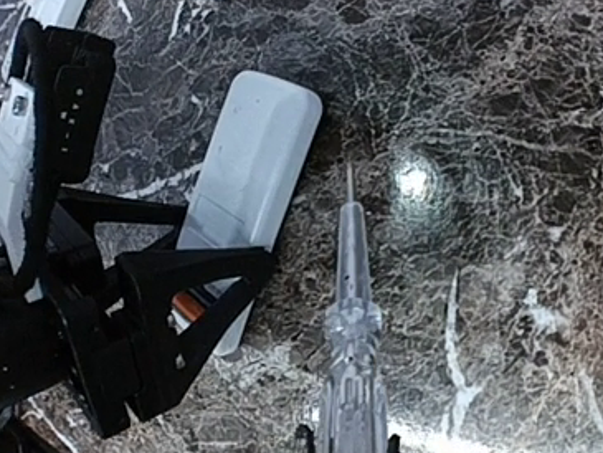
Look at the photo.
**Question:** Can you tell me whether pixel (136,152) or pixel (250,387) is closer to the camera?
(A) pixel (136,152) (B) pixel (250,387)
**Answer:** B

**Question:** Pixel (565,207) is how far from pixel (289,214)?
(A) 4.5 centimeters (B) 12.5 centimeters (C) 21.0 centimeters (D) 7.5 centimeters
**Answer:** B

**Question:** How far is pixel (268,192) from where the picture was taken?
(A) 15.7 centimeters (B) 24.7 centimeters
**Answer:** B

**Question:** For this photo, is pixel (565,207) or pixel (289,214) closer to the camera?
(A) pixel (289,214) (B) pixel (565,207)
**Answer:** B

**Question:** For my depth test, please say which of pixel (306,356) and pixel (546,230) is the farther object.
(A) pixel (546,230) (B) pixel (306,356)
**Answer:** B

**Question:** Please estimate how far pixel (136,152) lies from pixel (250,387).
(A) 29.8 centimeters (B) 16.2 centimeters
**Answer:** B

